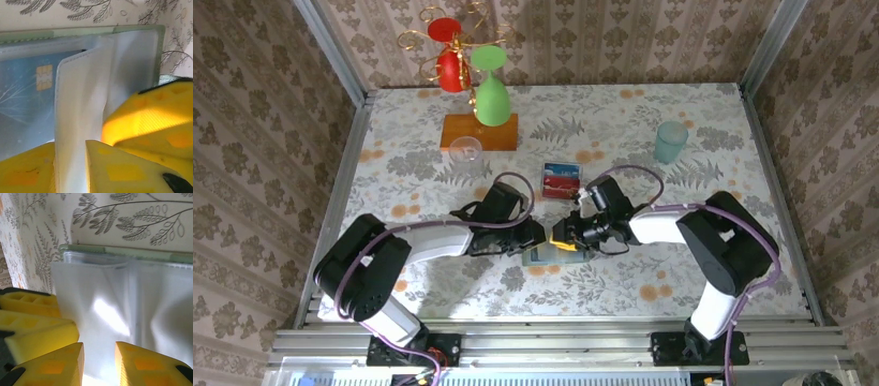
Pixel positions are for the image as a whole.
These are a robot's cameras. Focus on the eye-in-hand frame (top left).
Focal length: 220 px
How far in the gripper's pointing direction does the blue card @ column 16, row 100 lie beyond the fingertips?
1.2 centimeters.
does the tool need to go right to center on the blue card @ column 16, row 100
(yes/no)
No.
